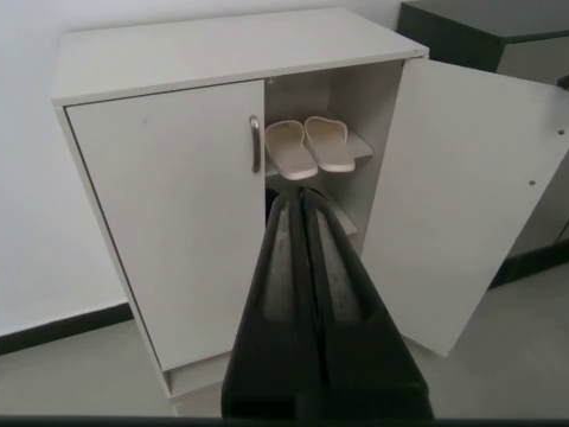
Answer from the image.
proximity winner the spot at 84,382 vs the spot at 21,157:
the spot at 21,157
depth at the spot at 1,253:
913 millimeters
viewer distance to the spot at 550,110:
640 millimeters
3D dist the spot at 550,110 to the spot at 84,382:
1271 millimeters
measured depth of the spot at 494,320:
1345 millimeters
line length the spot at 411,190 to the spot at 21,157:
834 millimeters
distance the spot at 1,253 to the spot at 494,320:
1510 millimeters
